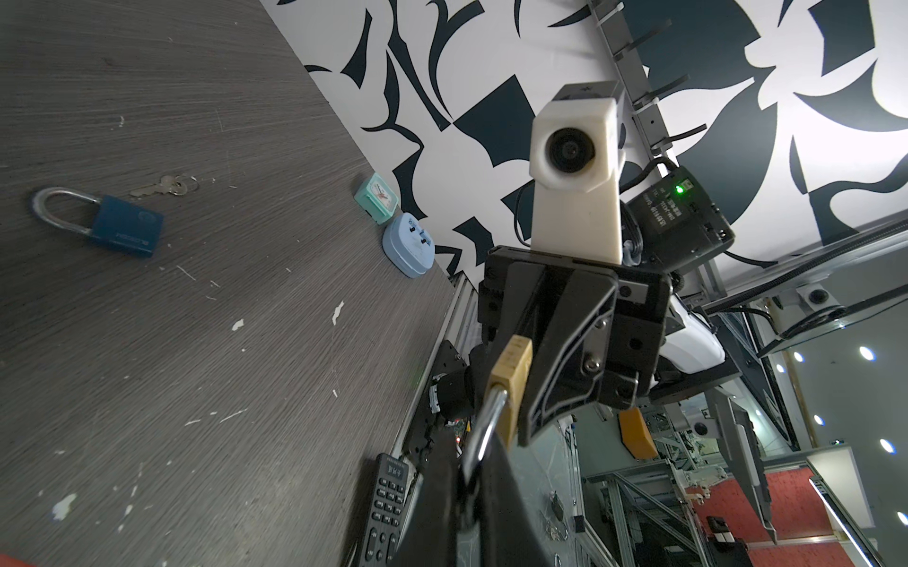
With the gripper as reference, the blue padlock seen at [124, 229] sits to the left.
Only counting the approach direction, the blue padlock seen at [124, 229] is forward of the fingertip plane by 7 in.
